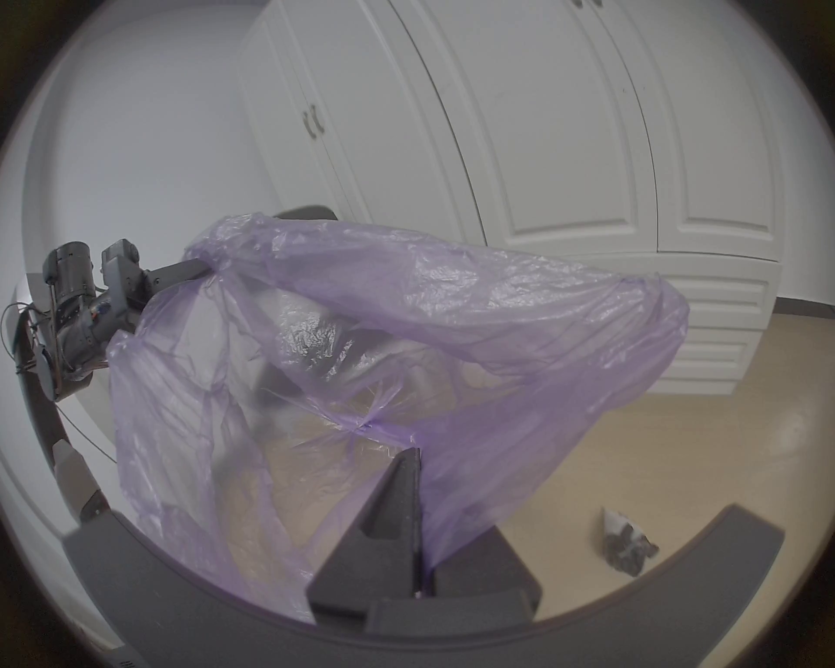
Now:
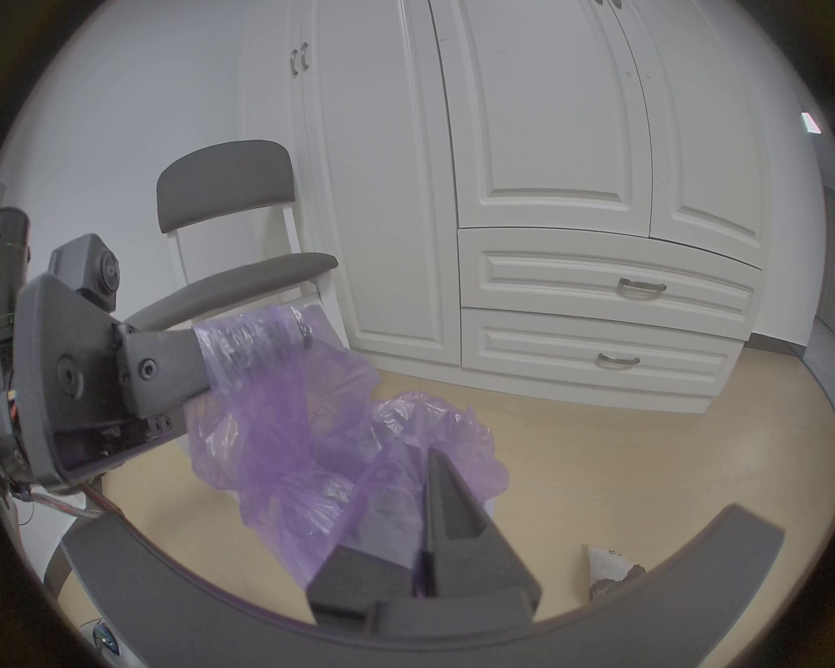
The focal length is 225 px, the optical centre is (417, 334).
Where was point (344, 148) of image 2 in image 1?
[382, 203]
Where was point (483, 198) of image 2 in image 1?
[508, 238]
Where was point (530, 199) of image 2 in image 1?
[547, 234]
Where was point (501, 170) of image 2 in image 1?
[519, 212]
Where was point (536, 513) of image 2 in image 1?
[567, 482]
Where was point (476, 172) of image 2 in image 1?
[499, 217]
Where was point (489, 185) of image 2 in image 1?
[512, 226]
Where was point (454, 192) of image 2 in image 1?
[483, 235]
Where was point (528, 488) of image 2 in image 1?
[562, 463]
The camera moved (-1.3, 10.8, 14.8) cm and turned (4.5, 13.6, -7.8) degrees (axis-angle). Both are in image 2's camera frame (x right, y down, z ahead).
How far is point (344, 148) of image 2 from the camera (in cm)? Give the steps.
In image 1: (382, 203)
Lens distortion: too large to triangulate
Estimated depth: about 45.3 cm
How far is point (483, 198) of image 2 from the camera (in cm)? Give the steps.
In image 1: (508, 238)
Lens distortion: too large to triangulate
Estimated depth: about 40.5 cm
